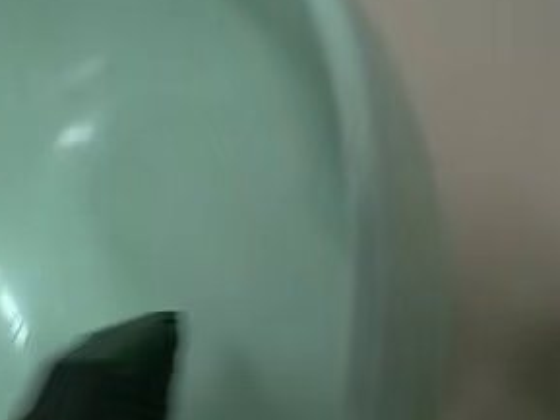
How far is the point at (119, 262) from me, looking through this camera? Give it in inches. 6.3 inches.
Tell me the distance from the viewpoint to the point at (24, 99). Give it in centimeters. The point at (24, 99) sits about 16.4 centimeters away.
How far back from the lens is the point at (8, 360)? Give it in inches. The depth is 6.6 inches.
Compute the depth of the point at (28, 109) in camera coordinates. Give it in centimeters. About 16.5 centimeters.
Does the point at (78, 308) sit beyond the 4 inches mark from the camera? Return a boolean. True
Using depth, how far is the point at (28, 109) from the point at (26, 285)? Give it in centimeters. Looks like 3.8 centimeters.
